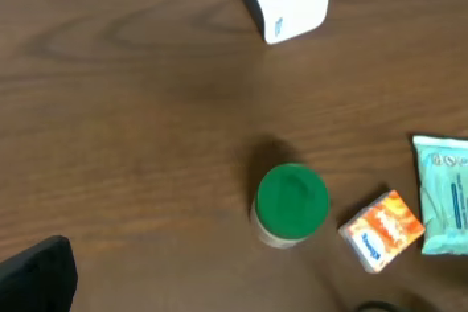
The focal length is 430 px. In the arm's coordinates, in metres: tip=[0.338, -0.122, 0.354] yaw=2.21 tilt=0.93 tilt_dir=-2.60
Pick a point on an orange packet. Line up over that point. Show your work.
Orange packet: pixel (385, 228)
Spot straight below the gripper: (221, 308)
Offset right in the picture ≈ 0.161 m
Offset up in the picture ≈ 0.077 m
Picture right, in the arm's axes = (cos(yaw), sin(yaw)) = (cos(2.21), sin(2.21)) = (-0.597, 0.803)
Picture up, in the arm's axes = (-sin(yaw), cos(yaw)) = (-0.803, -0.597)
Move = offset right × picture right + offset up × picture up = 0.161 × (-0.597, 0.803) + 0.077 × (-0.803, -0.597) = (-0.158, 0.083) m
New position = tip + move = (0.338, -0.122) + (-0.158, 0.083) = (0.180, -0.039) m
Length of the move = √((-0.158)² + 0.083²) = 0.178 m
Lined up to begin with (within 0.02 m)? 0.178 ≥ 0.02, so no
